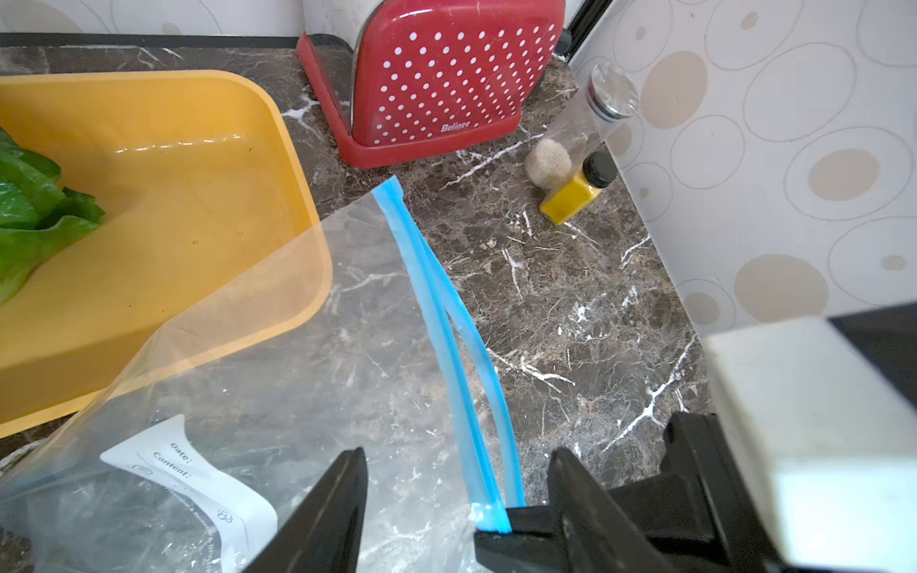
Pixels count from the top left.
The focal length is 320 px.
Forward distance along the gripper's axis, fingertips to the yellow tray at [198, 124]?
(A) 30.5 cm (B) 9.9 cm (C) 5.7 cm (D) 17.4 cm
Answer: A
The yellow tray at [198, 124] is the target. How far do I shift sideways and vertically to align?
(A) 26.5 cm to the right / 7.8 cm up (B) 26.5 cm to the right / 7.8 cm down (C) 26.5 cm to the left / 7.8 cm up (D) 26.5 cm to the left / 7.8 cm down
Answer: C
